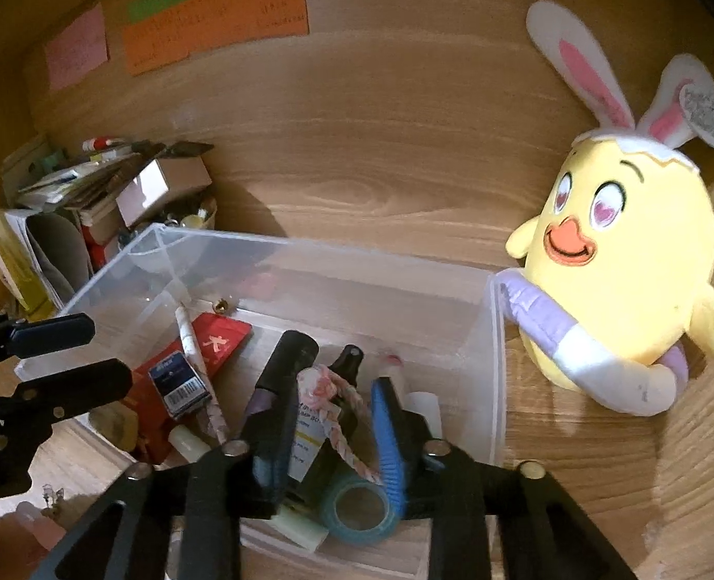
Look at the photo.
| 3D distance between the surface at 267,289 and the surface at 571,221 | 20.9 centimetres |
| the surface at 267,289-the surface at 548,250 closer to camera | The surface at 548,250 |
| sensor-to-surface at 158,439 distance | 14.2 centimetres |
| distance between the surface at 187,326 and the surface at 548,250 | 25.3 centimetres |
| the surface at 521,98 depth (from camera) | 19.4 centimetres |
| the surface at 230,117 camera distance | 25.2 centimetres |
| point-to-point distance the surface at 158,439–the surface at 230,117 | 27.3 centimetres |
